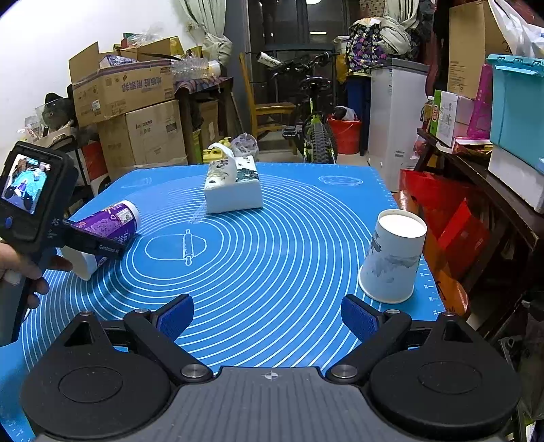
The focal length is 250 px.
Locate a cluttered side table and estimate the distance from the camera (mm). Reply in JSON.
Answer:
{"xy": [475, 166], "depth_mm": 573}

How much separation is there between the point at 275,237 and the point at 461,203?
676 millimetres

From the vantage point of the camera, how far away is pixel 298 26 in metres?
2.26

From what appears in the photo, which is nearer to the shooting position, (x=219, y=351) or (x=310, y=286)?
(x=219, y=351)

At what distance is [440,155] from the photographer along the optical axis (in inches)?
39.37

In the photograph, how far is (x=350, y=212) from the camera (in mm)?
390

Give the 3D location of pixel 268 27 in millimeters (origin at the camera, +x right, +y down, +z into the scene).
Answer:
(-45, -2561, 2289)

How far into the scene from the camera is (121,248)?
245mm

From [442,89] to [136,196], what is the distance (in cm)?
128.0

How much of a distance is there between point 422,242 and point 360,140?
208.0 cm

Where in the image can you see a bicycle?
[313,119]

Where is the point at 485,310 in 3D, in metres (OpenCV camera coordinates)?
(0.621, 0.208, 0.521)

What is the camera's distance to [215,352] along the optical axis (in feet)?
0.67

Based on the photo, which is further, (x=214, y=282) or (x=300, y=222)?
(x=300, y=222)

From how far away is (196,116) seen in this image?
1.37 metres

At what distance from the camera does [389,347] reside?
67mm

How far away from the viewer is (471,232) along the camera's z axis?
23.20 inches

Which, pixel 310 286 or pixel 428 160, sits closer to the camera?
pixel 310 286

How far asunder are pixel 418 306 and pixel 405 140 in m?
1.33

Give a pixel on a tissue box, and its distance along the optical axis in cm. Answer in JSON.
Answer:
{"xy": [233, 190], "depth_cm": 38.6}
